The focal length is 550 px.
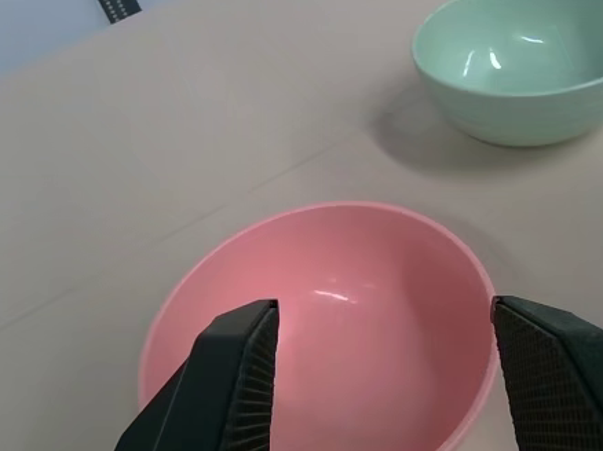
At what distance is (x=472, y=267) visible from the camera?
8.02 inches

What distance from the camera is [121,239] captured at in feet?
1.170

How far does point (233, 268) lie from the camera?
24.6cm

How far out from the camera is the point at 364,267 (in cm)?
25.3

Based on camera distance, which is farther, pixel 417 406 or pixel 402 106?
pixel 402 106

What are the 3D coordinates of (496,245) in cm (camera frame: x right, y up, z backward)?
(9.5, -1.0, -26.0)

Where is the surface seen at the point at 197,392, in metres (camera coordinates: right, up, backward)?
(-0.013, -0.021, -0.066)

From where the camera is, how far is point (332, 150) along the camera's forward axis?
0.358 metres

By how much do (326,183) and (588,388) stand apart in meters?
0.279

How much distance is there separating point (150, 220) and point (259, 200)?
0.075 meters

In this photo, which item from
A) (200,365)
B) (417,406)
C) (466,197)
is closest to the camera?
(200,365)

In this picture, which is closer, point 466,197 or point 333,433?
point 333,433

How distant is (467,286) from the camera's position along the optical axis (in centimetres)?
20.9

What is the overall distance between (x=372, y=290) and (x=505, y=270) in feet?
0.208

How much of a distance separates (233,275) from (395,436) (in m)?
0.099

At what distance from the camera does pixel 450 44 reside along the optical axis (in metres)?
0.355

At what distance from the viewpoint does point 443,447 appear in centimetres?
15.0

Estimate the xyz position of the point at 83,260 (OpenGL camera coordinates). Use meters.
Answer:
(-0.139, -0.023, -0.354)

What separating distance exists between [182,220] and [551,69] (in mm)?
253

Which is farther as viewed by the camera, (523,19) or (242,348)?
(523,19)

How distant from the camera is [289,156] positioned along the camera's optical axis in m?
0.366

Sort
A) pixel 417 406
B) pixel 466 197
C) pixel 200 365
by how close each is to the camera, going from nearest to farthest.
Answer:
pixel 200 365, pixel 417 406, pixel 466 197

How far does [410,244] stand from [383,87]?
0.187 metres
